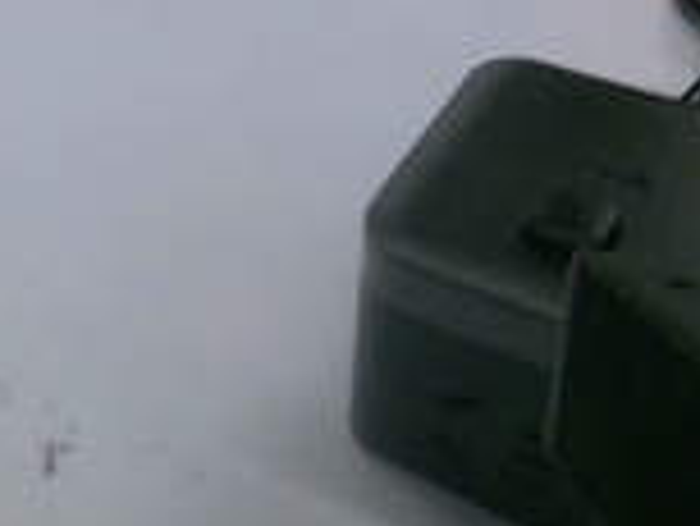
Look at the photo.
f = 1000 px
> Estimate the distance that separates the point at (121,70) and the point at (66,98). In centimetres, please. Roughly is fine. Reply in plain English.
As the crow flies, the point at (121,70) to the point at (66,98) is 2 centimetres.
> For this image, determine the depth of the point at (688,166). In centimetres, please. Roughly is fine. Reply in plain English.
Relative to the camera, the point at (688,166) sits at a depth of 18 centimetres.
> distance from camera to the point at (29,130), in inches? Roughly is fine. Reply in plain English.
The distance from the camera to the point at (29,130) is 10 inches.
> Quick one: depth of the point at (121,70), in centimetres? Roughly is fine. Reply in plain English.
The camera is separated from the point at (121,70) by 29 centimetres.
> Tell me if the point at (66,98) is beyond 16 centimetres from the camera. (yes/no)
Yes.
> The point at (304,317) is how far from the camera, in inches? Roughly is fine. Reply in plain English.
The point at (304,317) is at a depth of 9 inches.
